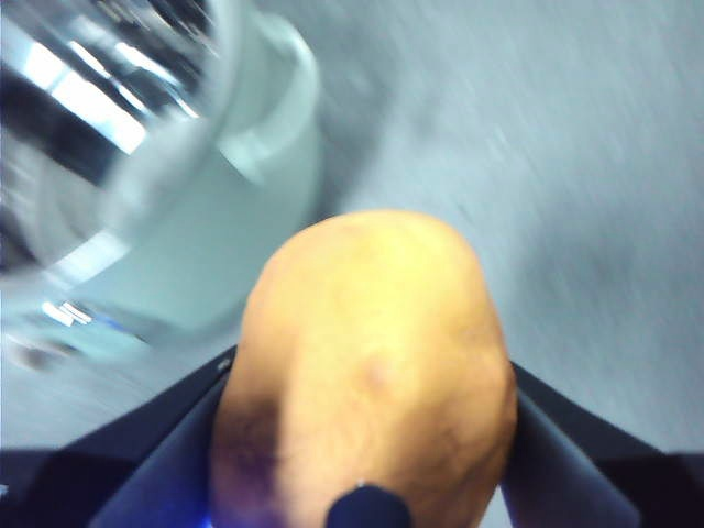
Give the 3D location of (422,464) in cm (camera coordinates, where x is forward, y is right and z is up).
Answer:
(7.6, 0.9, -3.1)

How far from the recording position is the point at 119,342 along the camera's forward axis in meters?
0.273

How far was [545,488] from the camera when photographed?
0.093 metres

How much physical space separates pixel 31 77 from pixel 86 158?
0.203 ft

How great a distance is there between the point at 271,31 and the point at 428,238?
0.195 meters

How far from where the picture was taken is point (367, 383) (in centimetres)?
7.7

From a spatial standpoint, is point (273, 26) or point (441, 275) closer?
point (441, 275)

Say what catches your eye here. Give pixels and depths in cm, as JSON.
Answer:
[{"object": "pot", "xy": [221, 220], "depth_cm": 25.3}, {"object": "orange-brown potato", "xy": [369, 397], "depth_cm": 7.6}]

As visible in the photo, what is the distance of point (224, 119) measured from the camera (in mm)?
229

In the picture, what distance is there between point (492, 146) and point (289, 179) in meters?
0.138

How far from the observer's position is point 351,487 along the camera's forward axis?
0.238 ft

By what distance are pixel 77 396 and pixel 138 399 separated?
0.164 ft

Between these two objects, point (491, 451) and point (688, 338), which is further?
point (688, 338)

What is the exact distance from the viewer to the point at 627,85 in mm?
316

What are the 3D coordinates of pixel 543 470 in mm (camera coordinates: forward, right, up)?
(93, 34, -39)

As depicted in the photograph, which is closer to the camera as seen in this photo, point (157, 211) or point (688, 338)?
point (157, 211)

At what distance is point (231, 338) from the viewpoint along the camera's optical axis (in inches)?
13.44

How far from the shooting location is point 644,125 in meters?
0.306
